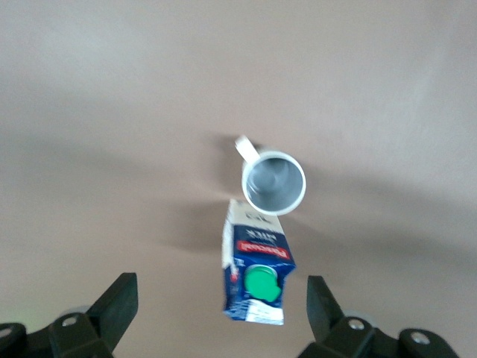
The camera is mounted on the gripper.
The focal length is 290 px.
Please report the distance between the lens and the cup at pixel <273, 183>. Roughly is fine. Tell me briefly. Roughly 48 centimeters.
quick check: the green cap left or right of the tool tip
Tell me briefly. Right, that's it.
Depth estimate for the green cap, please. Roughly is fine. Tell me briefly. Estimated at 30 centimeters.
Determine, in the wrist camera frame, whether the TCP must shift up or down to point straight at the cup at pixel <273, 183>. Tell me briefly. Go up to aim at the cup at pixel <273, 183>.
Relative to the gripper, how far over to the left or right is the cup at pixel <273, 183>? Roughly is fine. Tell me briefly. Maybe 6 centimeters to the right.
